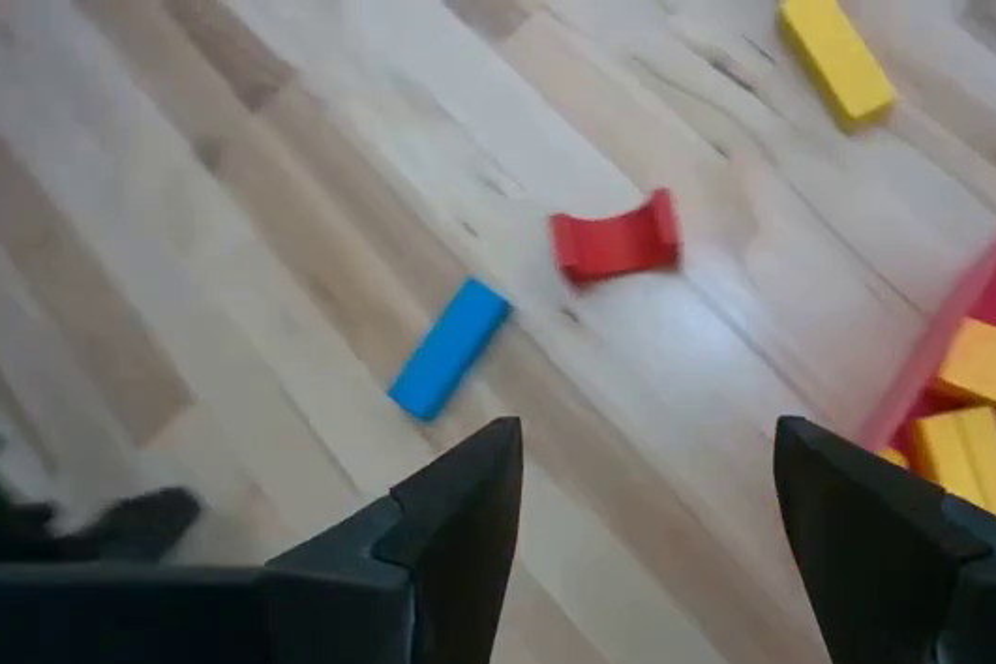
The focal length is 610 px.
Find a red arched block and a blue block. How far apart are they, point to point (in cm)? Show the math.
Red arched block: at (619, 244), depth ≈ 31.5 cm
Blue block: at (452, 346), depth ≈ 31.3 cm
Offset in the image plane ≈ 10.1 cm
Depth offset = 31.5 - 31.3 = 0.2 cm
Total distance = sqrt(offset in the image plane^2 + depth offset^2) = sqrt(10.1^2 + 0.2^2) = 10.1 cm
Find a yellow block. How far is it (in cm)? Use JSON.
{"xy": [845, 68], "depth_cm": 30.5}
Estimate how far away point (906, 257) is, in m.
0.300
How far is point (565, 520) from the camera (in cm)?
30.5
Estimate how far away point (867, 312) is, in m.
0.299
